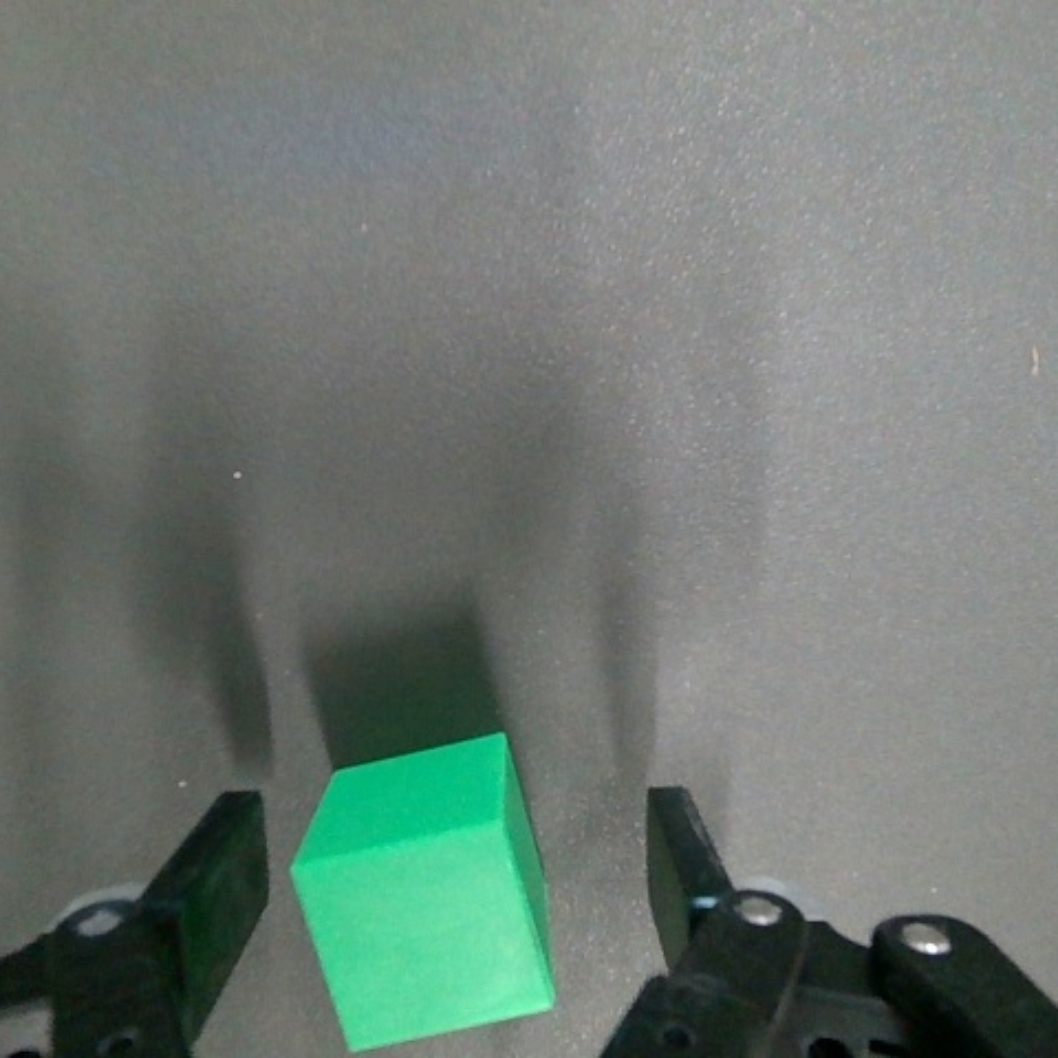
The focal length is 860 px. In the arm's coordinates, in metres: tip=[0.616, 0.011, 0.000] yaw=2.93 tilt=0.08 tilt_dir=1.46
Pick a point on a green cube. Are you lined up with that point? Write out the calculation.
Green cube: pixel (419, 876)
Going straight down, the gripper lands at: (458, 861)
Gap right in the picture ≈ -0.003 m
Gap up in the picture ≈ 0.016 m
Picture right, in the arm's axes = (cos(yaw), sin(yaw)) = (cos(2.93), sin(2.93)) = (-0.978, 0.210)
Picture up, in the arm's axes = (-sin(yaw), cos(yaw)) = (-0.210, -0.978)
Move = gap right · picture right + gap up · picture up = -0.003 · (-0.978, 0.210) + 0.016 · (-0.210, -0.978) = (0.000, -0.016) m
Target = tip + move = (0.616, 0.011) + (0.000, -0.016) = (0.616, -0.005) m
Length of the move = √(0.000² + (-0.016)²) = 0.016 m
Lined up (within 0.02 m)? 0.016 < 0.02, so yes
